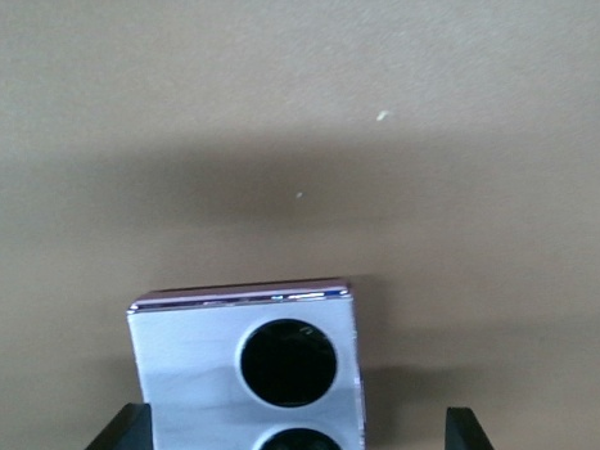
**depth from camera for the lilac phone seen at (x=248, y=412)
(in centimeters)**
Around 16.5 cm.

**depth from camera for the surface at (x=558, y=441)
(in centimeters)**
Around 17.8 cm.

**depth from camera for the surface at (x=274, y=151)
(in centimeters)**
Around 16.1 cm.

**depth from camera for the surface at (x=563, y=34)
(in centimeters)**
Around 14.7 cm.

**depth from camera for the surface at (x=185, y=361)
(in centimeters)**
Around 16.5 cm.

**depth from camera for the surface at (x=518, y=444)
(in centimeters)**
Around 17.9 cm.

